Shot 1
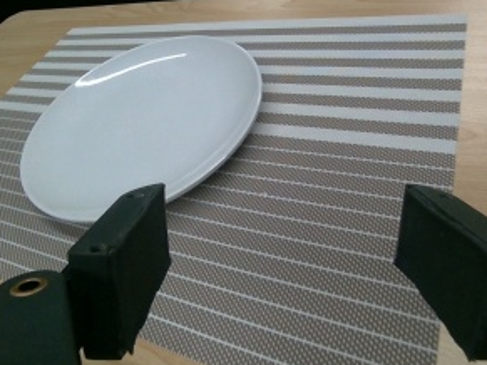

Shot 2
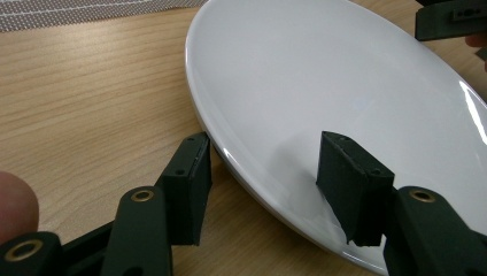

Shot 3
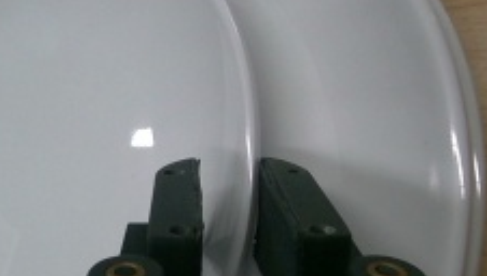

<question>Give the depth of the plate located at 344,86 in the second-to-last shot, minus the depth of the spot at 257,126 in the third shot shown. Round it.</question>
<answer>3 inches</answer>
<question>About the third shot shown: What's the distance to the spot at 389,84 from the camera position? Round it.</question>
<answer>4 inches</answer>
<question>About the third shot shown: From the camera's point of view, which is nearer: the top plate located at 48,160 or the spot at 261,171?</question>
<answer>the spot at 261,171</answer>
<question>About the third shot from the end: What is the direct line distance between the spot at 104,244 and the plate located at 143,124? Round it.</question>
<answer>10 inches</answer>
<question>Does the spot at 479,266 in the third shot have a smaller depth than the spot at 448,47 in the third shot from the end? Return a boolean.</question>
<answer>true</answer>
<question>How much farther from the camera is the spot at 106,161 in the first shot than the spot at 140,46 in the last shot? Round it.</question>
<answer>5 inches</answer>
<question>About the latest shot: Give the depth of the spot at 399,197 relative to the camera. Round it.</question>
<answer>4 inches</answer>
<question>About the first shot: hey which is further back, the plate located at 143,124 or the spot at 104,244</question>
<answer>the plate located at 143,124</answer>
